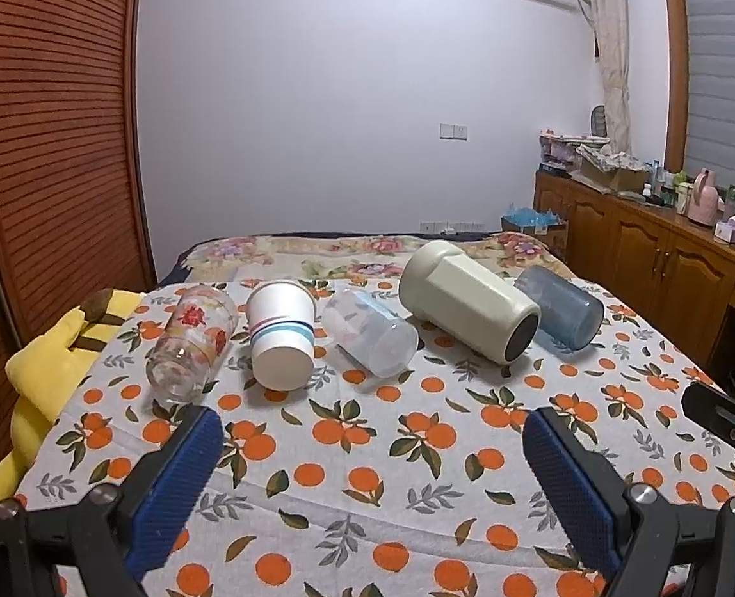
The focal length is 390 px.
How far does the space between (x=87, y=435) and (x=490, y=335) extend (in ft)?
1.18

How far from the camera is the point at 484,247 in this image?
1486mm

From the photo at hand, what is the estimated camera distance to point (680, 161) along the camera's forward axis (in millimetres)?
1494

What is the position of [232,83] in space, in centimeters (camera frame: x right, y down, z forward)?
(-74.9, -118.3, 184.3)

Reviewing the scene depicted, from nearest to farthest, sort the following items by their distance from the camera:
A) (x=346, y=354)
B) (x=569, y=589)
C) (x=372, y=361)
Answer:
1. (x=569, y=589)
2. (x=372, y=361)
3. (x=346, y=354)

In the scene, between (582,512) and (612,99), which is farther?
(612,99)

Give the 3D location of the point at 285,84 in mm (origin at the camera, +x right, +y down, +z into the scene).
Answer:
(-453, -1171, 1890)

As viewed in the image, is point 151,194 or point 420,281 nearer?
point 420,281

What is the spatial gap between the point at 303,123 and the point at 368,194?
55.9 centimetres

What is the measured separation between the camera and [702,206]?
3.819ft

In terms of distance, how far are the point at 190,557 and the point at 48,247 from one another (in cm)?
82.0

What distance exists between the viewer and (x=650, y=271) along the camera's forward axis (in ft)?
4.46

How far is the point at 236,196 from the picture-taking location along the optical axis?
213.3cm

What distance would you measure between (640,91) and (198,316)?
246.2cm

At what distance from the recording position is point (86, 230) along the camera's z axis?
0.83 m

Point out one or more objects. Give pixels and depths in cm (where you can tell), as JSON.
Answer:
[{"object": "large cream cup", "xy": [469, 310], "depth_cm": 35.4}, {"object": "clear plastic cup", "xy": [371, 332]}, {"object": "yellow cushion", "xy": [45, 370], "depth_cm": 40.4}, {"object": "wooden sideboard", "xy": [665, 253], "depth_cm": 126.2}, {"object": "blue-grey cup", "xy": [559, 307], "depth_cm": 38.3}, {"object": "orange-print cloth", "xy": [378, 491], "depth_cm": 23.4}]

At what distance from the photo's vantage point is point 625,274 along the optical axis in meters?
1.52

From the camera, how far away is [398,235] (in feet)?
5.21
